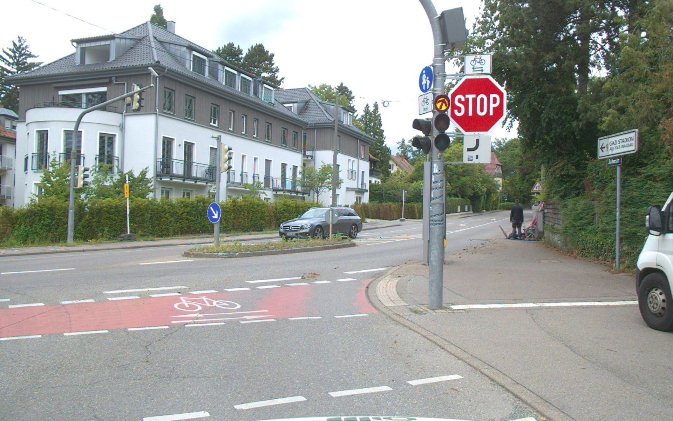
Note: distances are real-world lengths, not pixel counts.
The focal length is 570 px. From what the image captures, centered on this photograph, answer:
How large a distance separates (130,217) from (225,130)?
16.1m

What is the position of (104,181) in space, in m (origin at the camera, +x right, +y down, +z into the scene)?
(-14.72, -1.50, 35.14)

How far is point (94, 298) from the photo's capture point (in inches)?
365

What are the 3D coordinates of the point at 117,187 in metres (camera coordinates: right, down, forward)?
(-12.92, -1.09, 32.61)

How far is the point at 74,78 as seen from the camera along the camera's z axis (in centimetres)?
3720

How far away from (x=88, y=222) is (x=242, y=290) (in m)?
18.3

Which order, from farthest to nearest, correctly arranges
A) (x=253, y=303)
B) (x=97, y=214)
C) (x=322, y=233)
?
1. (x=97, y=214)
2. (x=322, y=233)
3. (x=253, y=303)

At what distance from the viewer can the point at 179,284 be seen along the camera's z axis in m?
11.0

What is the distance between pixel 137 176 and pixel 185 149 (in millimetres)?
3877

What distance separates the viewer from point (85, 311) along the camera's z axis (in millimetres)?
8194

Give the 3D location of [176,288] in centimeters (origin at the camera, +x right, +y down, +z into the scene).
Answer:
(-305, 144, 1045)

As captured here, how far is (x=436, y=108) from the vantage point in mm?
8935

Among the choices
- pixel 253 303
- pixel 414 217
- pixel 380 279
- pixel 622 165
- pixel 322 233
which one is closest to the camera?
pixel 253 303

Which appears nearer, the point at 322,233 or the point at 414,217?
the point at 322,233

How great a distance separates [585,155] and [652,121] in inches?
343

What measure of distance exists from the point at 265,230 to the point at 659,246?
2853 cm

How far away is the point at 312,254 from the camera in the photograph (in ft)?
60.0

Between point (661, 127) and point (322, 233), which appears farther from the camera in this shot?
point (322, 233)

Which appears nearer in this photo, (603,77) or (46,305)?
(46,305)

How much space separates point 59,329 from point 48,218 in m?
20.1

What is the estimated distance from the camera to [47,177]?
30.1m

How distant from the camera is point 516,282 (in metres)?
11.8

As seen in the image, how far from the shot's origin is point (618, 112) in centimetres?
1521
